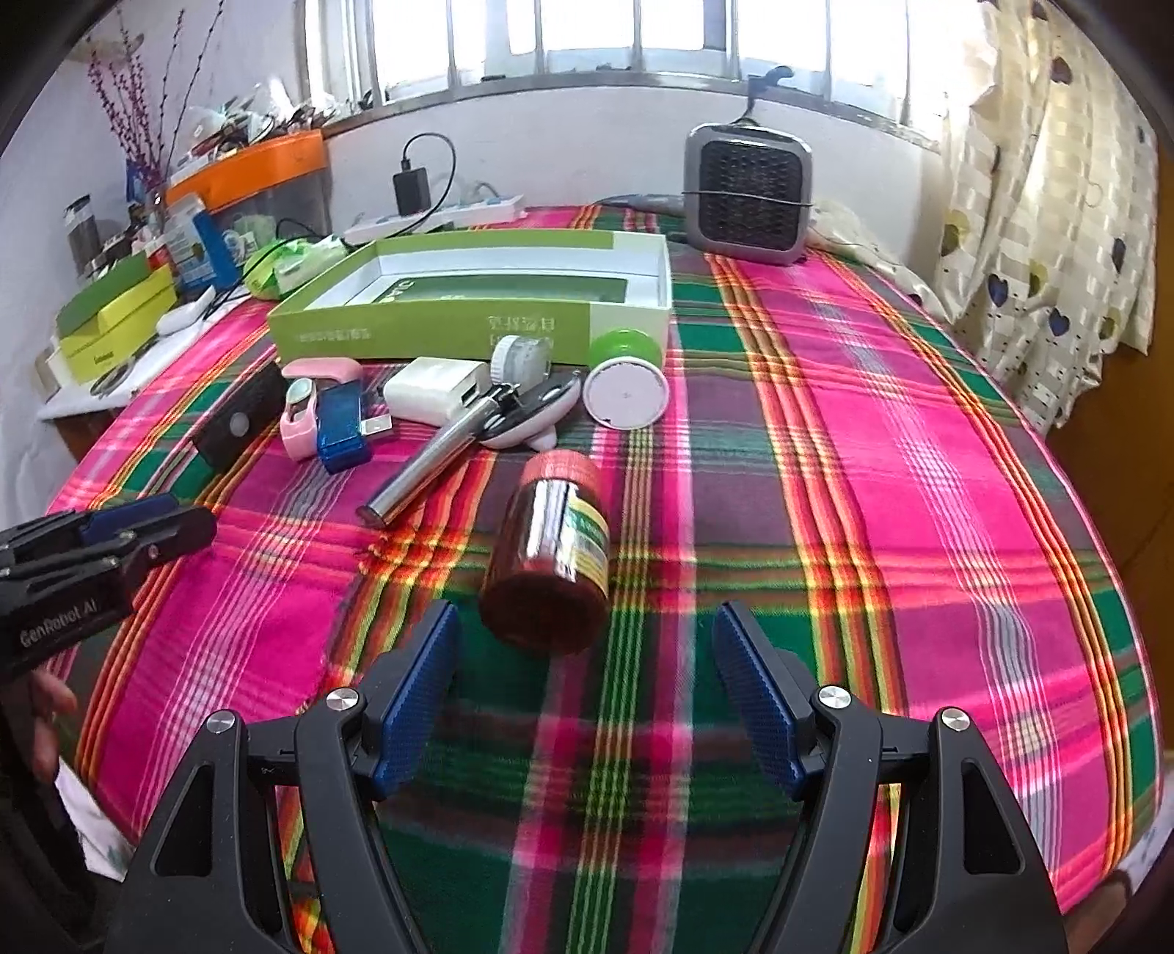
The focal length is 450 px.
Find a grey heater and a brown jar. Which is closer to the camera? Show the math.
Grey heater: pixel (748, 177), depth ≈ 29.8 cm
Brown jar: pixel (544, 591), depth ≈ 9.7 cm
Compare the depths: 9.7 < 29.8
Closer to the camera: brown jar
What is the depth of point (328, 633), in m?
0.120
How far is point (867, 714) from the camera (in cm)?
6.3
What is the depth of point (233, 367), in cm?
26.5
